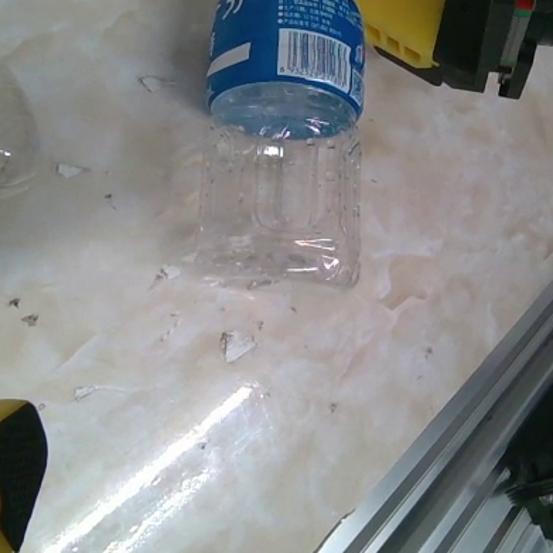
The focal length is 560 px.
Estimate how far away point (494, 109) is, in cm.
38.0
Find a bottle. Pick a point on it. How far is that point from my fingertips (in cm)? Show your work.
Where the fingertips would meet: at (319, 432), depth ≈ 9.4 cm
Bottle: at (282, 171), depth ≈ 26.4 cm
Ahead = object depth - fingertip depth = 26.4 - 9.4 = 17.0 cm
Right of the fingertips ≈ -1.6 cm
Down from the fingertips ≈ -6.2 cm
Straight-line distance = √(ahead² + right² + down²) = √(17.0² + (-1.6)² + (-6.2)²) = 18.2 cm
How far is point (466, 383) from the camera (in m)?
0.325
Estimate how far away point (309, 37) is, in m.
0.203
